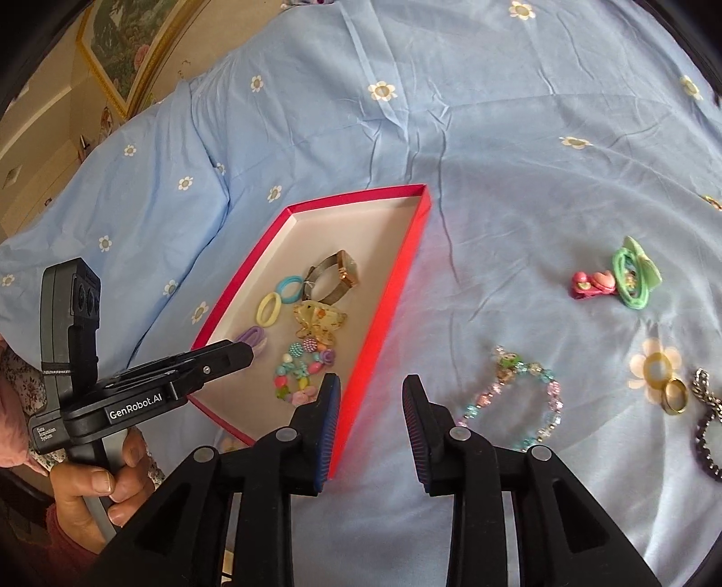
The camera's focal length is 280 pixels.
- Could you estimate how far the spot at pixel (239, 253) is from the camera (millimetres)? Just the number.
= 490
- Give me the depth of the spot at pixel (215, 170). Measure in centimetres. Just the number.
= 66.6
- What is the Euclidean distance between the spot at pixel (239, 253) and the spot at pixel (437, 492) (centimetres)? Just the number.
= 52.6
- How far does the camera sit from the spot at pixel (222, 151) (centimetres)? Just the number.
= 62.8
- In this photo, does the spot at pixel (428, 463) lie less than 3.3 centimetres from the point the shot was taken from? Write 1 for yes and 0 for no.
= 0
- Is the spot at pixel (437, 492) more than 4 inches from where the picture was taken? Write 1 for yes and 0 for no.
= 0
